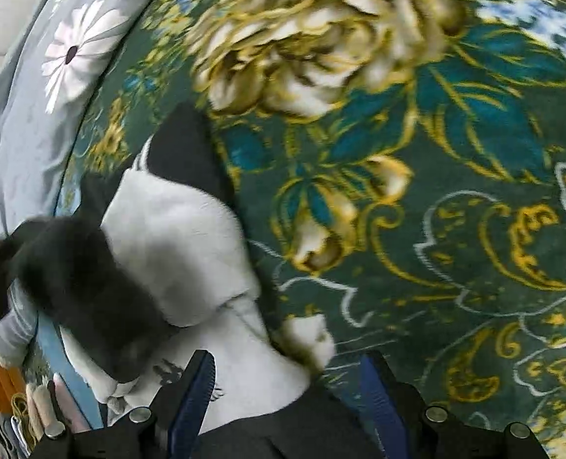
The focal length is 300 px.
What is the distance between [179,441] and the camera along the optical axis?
0.207 feet

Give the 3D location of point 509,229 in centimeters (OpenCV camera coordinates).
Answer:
(13.5, -0.5, 14.6)

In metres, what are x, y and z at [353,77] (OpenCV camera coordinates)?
(0.047, -0.106, 0.188)

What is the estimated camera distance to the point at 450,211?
0.164 m

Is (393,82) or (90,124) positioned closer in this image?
(393,82)

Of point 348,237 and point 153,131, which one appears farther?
point 153,131

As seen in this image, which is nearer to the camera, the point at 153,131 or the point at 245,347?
the point at 245,347

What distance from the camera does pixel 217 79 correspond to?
241 millimetres

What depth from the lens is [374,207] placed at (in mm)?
188

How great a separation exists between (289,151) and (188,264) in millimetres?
109

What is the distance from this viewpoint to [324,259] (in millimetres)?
206

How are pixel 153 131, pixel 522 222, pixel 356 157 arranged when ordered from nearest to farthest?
pixel 522 222 → pixel 356 157 → pixel 153 131

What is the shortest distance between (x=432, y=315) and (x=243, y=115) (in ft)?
0.657

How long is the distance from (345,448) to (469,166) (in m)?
0.223

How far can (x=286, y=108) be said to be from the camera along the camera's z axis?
21.2 centimetres

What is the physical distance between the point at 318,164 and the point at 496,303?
14.8 centimetres

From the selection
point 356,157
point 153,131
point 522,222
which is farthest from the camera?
point 153,131

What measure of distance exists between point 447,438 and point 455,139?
16.4 cm

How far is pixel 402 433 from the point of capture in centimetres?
6.2

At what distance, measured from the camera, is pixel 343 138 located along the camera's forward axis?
0.195 m

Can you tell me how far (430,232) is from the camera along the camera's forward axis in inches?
6.72

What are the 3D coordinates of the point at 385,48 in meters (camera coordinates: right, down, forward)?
(0.068, -0.128, 0.175)

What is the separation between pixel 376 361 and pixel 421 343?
0.340ft
